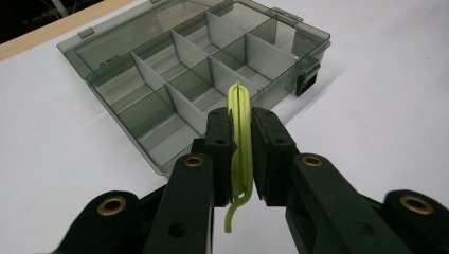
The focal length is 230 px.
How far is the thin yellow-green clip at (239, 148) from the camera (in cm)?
9.5
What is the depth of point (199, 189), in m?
0.060
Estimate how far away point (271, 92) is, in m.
0.193
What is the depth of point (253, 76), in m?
0.246
